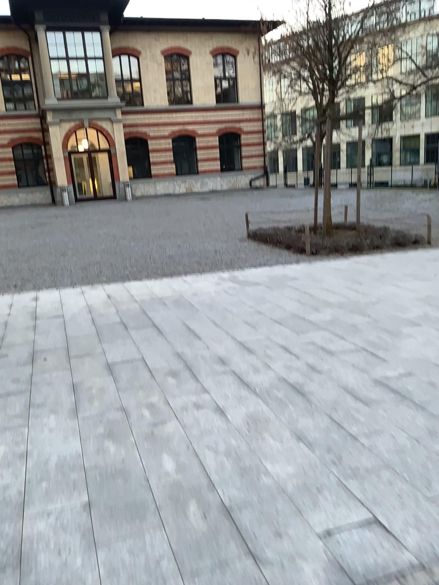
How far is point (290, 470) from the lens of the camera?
2.51 meters

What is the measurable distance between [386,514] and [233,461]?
2.65ft

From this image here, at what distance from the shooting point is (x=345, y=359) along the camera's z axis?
3.98m

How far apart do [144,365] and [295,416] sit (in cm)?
144

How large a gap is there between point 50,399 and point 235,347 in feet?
5.39

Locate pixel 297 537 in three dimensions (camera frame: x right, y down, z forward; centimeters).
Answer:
(33, 107, 206)

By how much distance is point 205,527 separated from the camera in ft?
7.00

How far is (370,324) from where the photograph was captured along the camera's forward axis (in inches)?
188

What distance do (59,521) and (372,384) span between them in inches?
89.9

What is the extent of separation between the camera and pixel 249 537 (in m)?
2.07

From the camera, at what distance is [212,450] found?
8.95 feet

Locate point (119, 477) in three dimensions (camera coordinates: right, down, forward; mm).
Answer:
(-516, 992, 2508)

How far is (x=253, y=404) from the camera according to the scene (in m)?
3.26

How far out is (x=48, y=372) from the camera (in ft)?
12.9

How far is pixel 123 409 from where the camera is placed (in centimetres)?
325

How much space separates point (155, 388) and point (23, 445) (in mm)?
1002

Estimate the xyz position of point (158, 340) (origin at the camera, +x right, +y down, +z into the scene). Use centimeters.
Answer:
(-58, 52, 459)

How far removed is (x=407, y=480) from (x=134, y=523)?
4.40 feet
